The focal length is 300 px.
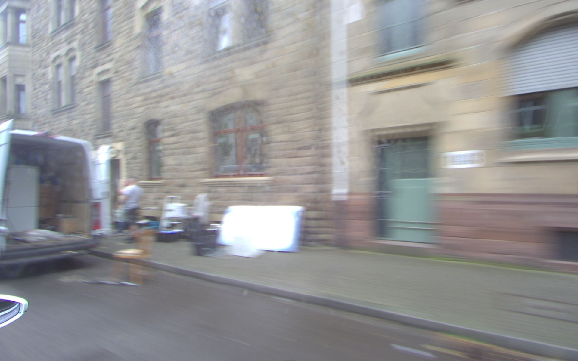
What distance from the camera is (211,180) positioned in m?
8.35

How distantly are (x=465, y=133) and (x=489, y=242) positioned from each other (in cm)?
188

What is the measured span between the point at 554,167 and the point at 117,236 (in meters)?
10.5

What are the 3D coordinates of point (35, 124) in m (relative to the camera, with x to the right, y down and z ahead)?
(-13.46, -3.14, 15.64)

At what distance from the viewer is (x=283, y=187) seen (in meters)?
7.14

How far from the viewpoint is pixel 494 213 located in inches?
201

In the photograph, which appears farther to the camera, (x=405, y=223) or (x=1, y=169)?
(x=405, y=223)

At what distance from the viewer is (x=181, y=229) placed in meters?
8.05

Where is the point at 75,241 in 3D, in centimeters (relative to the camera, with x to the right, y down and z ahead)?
(-422, 105, 584)

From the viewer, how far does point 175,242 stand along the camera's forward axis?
7.79m

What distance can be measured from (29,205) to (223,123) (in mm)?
5719

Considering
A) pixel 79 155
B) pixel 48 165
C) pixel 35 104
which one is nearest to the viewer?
pixel 79 155

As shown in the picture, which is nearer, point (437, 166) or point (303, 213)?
point (437, 166)

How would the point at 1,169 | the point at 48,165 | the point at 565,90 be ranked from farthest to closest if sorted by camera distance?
the point at 48,165 → the point at 565,90 → the point at 1,169

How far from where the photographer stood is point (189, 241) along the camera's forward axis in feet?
25.3

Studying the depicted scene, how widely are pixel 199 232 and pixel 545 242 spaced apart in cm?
727

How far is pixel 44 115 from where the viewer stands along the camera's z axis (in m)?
15.1

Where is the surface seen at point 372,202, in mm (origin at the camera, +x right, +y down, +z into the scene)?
(1802, 337, 6386)

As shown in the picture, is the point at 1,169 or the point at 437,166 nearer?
the point at 1,169

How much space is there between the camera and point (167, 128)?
9.53 metres

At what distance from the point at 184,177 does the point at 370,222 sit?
5759mm

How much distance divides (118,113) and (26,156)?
4.93 meters

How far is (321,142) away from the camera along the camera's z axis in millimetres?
6797
